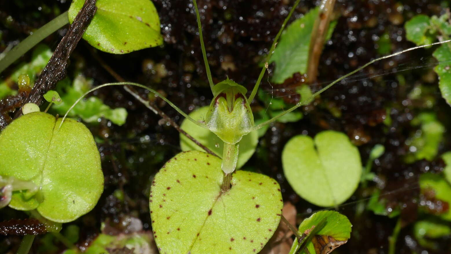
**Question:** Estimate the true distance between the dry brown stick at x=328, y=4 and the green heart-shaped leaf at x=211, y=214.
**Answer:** Best guess: 5.1 centimetres.

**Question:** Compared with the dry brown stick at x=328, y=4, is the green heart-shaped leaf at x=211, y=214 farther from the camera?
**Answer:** no

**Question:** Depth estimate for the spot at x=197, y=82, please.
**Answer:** The spot at x=197, y=82 sits about 12.7 centimetres away.

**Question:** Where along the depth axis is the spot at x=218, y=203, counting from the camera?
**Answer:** 10.1 centimetres from the camera.

